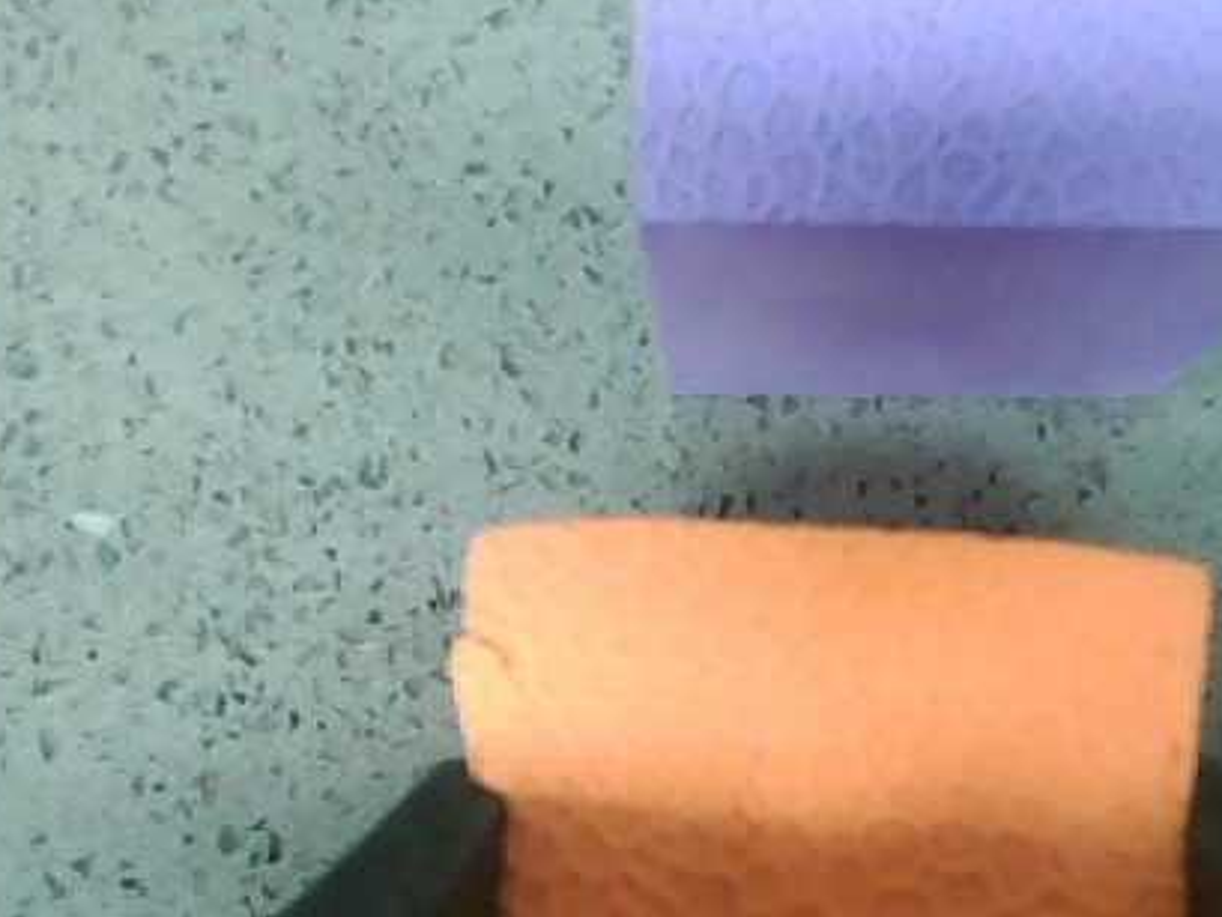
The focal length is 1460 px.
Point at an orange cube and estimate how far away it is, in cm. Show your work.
Pixel: (838, 855)
Endpoints: (500, 909), (1187, 909)
Span in the image = 1187 - 500 = 687 px
Physical span ≈ 4.8 cm
Distance from the camera = focal length · physical span / span in the image = 1460 · 4.8 / 687 = 10.2 cm
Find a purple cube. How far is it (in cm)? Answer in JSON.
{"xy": [990, 123], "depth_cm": 12.3}
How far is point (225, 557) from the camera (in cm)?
17.4
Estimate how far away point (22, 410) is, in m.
0.175
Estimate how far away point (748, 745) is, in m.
0.104
